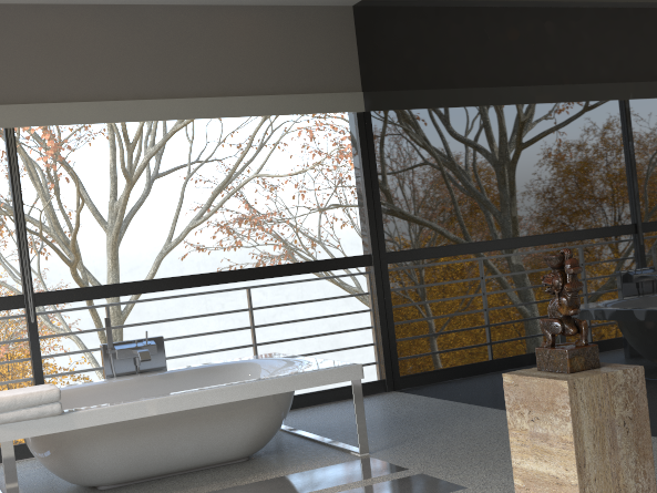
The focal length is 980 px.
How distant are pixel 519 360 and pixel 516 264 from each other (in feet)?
1.99

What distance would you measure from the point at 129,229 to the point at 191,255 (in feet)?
1.99

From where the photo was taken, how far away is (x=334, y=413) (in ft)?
22.6

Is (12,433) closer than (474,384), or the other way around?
(12,433)

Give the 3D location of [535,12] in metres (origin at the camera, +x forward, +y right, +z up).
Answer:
(5.60, 1.18, 1.33)

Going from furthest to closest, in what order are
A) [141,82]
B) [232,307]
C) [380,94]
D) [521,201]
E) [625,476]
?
[232,307]
[380,94]
[141,82]
[521,201]
[625,476]

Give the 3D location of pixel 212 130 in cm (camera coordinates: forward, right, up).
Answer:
(918, -108, 108)

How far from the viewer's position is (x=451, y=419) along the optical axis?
6.17 m

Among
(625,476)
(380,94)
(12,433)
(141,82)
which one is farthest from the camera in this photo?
(380,94)

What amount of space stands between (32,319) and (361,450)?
8.23ft

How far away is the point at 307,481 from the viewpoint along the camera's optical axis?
493cm

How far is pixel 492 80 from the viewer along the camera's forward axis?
6.05m

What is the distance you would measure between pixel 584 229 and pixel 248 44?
10.0 ft

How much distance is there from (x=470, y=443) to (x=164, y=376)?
6.46 ft

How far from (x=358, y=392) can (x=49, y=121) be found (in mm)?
2881

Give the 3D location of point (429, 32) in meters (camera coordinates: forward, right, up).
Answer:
(6.65, 0.68, 1.44)

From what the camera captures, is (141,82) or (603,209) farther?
(141,82)

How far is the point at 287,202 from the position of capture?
928 centimetres

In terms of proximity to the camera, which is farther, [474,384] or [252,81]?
[252,81]

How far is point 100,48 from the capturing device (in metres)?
6.79

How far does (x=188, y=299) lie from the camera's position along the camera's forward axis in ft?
28.3

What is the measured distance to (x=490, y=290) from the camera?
6287 mm

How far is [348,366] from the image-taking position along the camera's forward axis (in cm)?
538
